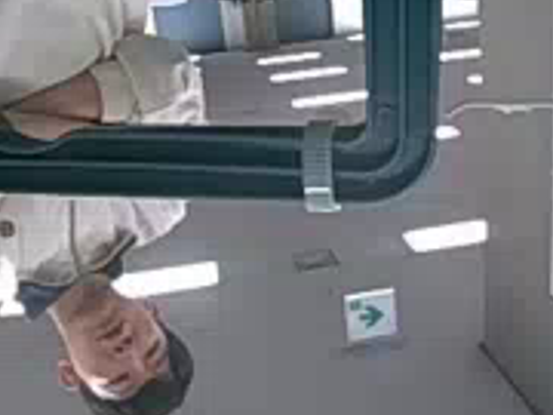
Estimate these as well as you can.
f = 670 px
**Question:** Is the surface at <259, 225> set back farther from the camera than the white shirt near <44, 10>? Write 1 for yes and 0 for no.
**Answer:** 1

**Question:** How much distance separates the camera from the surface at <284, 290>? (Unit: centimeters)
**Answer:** 322.9

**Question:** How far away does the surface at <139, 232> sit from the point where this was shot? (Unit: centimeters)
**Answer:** 109.9

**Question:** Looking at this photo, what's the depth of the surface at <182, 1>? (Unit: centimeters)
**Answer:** 368.7

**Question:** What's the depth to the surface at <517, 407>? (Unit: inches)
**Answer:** 107.7

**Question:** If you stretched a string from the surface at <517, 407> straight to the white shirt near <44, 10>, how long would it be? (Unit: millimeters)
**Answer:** 2533

